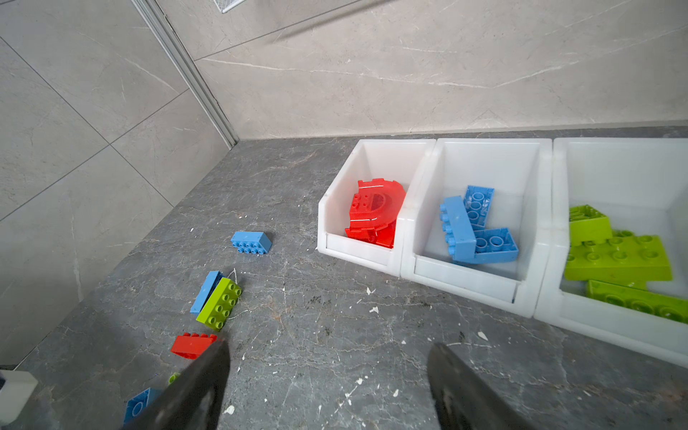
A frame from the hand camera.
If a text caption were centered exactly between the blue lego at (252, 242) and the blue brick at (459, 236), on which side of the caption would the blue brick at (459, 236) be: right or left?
right
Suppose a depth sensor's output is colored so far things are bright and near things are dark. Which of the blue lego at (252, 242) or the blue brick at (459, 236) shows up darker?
the blue brick
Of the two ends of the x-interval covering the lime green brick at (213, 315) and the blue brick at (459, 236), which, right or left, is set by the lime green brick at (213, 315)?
left
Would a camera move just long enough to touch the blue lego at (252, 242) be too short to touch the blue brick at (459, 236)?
no
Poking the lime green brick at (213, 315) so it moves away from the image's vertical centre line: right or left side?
right
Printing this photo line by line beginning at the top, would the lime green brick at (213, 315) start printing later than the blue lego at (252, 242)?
yes
